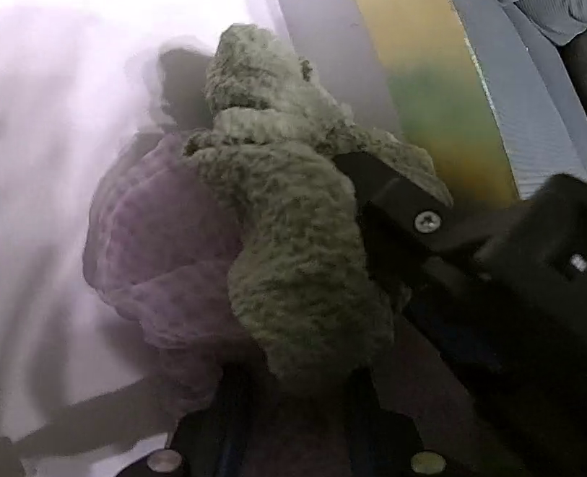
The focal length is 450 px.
> Less than 2.3 inches between the lens and the point at (29, 86)?
nope
> Say the depth of the point at (245, 154). Give it in inches. No need to be exact. Tell me briefly.
4 inches, roughly.
> I want to know how far the point at (391, 159) is from the camera. Give it in inches. No need to be exact. Answer in a sentence.
I'd estimate 6 inches.
